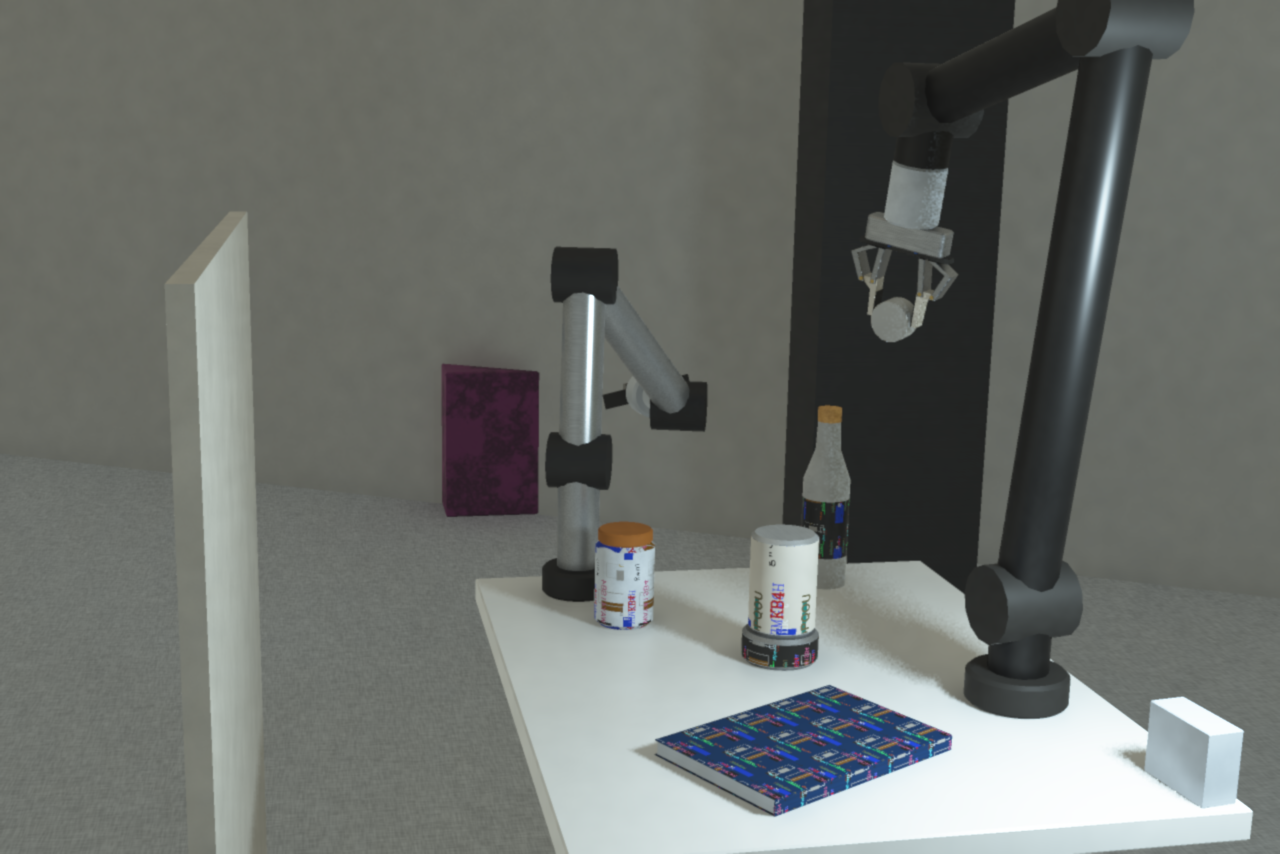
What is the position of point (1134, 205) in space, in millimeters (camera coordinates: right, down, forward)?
(1276, -572, 3916)

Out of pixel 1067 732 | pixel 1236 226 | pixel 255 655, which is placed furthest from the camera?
pixel 1236 226

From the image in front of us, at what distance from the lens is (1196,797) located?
1.345 metres

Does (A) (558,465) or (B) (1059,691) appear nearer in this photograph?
(B) (1059,691)

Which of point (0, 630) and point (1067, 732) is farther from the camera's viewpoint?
point (0, 630)

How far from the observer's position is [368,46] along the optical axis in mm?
4555

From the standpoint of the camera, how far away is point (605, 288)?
1.830m

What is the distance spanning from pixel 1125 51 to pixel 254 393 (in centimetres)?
395.0

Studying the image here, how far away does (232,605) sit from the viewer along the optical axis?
54.98 inches

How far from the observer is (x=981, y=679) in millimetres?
1549

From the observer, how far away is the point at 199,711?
112.1 cm

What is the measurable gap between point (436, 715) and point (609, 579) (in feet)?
4.711

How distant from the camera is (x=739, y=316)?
432.3cm

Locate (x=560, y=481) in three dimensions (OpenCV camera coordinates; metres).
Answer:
(-0.097, 0.067, 1.860)

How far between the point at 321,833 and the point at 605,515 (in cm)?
209.6

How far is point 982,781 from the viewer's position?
1386mm

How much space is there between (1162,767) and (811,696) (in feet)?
1.121
